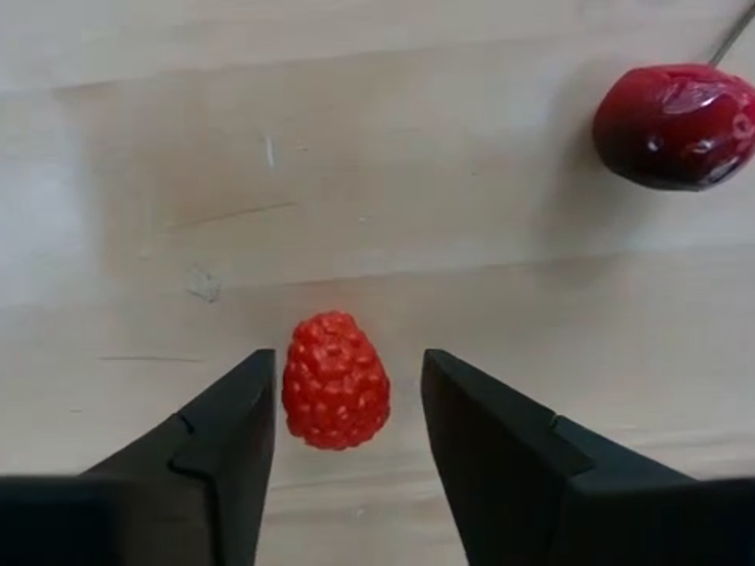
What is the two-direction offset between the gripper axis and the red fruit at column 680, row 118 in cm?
right 5.1 centimeters; up 5.3 centimeters
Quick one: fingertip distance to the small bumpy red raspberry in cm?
1.3 centimeters
